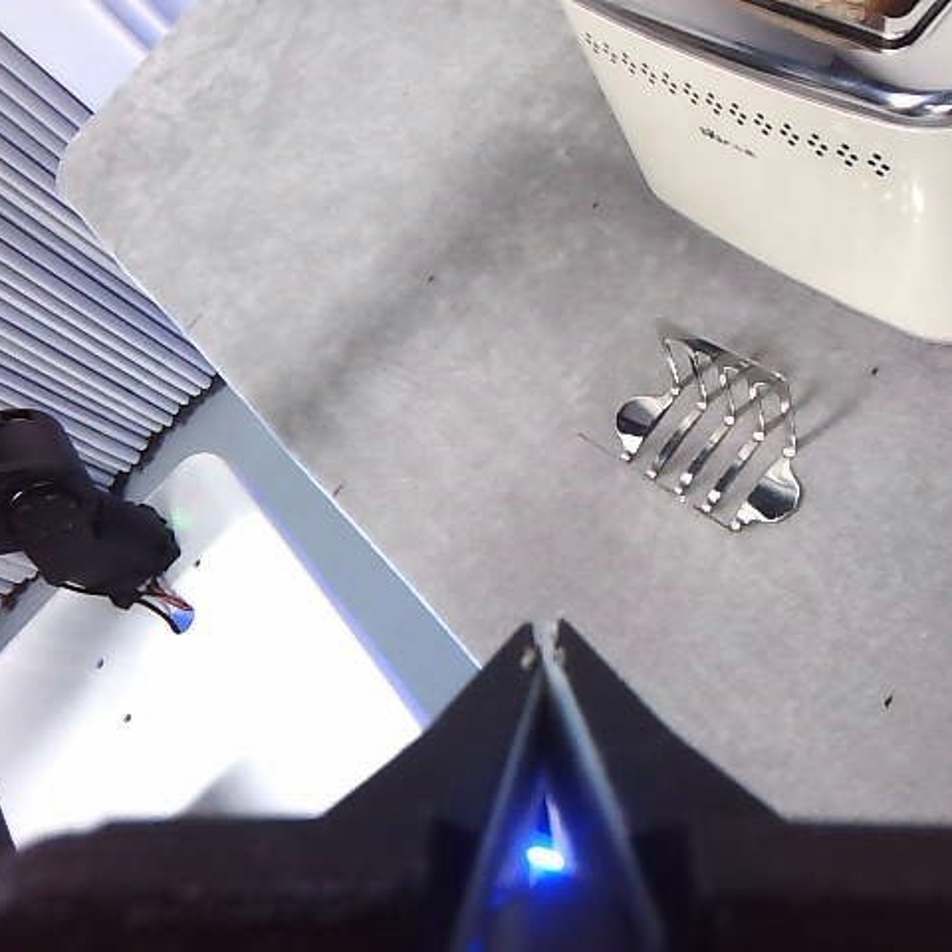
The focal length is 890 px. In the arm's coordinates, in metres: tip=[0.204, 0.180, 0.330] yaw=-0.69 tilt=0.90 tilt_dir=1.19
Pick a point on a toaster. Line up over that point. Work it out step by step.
Toaster: at (929, 159)
Where the gripper would land: (797, 855)
Error right in the image ~ 0.087 m
Error up in the image ~ 0.212 m
Image right, in the arm's axes = (cos(yaw), sin(yaw)) = (cos(-0.69), sin(-0.69)) = (0.771, -0.637)
Image up, in the arm's axes = (-sin(yaw), cos(yaw)) = (0.637, 0.771)
Move = error right * image right + error up * image up = 0.087 * (0.771, -0.637) + 0.212 * (0.637, 0.771) = (0.202, 0.108) m
New position = tip + move = (0.204, 0.180) + (0.202, 0.108) = (0.406, 0.288) m
Distance to move = sqrt(0.202**2 + 0.108**2) = 0.229 m
Lined up already (within 0.02 m)? 0.229 >= 0.02, so no
